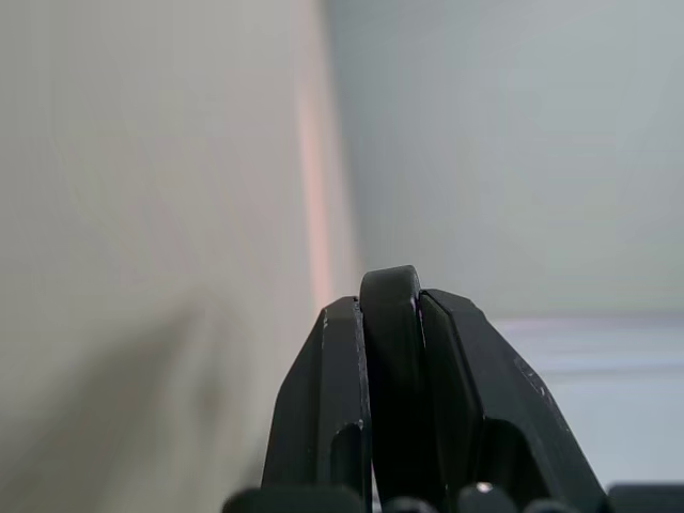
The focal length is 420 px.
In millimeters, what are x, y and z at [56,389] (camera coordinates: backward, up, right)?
(-90, -28, -62)

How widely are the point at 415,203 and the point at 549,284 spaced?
32.1 centimetres

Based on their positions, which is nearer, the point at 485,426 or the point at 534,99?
the point at 485,426

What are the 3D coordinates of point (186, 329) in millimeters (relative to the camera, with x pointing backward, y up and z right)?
(-131, -22, -49)

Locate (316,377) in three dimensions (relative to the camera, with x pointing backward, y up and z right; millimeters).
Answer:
(-69, -19, -4)

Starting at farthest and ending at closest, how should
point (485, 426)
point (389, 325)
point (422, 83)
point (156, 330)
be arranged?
point (422, 83), point (156, 330), point (389, 325), point (485, 426)

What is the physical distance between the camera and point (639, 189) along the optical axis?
2.583 feet

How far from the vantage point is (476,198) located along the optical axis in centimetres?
79.9

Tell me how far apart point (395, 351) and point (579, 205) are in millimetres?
848

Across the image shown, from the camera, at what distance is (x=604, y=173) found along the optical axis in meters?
0.785

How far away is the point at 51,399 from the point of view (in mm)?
89

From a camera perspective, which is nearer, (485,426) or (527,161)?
(485,426)

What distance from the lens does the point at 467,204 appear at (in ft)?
2.631

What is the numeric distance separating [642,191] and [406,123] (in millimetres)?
462

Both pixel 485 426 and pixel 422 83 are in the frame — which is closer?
pixel 485 426

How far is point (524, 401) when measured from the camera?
64 mm

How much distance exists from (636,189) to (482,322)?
35.20 inches

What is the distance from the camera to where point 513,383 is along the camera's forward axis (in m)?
0.066

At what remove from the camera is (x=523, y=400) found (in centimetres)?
6.4

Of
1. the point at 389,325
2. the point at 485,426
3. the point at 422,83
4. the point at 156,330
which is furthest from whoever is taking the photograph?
the point at 422,83

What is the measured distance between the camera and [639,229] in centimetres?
80.3
